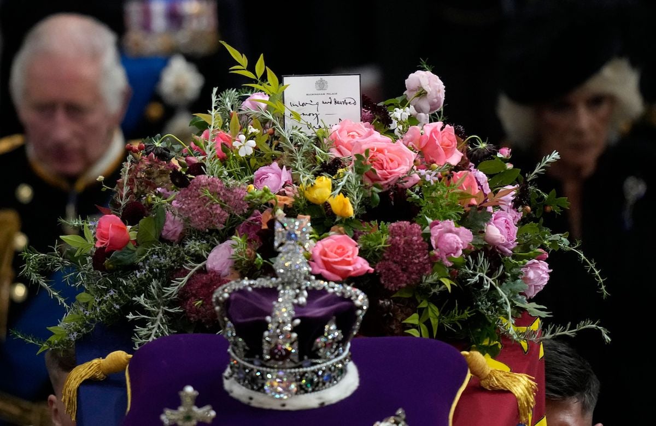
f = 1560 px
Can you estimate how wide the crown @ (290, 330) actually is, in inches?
About 8.3 in.
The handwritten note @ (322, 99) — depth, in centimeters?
About 303.1 cm.
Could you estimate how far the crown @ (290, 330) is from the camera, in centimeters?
About 240.7 cm.
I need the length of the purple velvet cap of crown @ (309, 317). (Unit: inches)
About 7.9 in.
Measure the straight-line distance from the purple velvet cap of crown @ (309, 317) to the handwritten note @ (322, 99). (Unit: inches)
About 28.4 in.
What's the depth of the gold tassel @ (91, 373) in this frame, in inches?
About 110.8 in.
